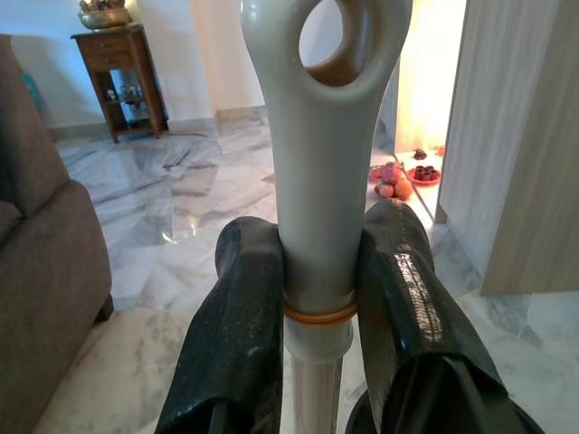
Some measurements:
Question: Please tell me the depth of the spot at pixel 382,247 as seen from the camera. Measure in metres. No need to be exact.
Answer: I'd say 0.08 metres.

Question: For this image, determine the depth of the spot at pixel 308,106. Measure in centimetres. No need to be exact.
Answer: That's 6 centimetres.

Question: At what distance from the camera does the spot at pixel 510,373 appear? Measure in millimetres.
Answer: 877 millimetres, roughly.

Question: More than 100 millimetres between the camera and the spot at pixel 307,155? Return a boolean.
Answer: false

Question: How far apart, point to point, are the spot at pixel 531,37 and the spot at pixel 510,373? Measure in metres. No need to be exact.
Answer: Around 0.77 metres, point to point.

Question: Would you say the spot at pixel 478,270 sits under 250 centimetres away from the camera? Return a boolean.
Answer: true

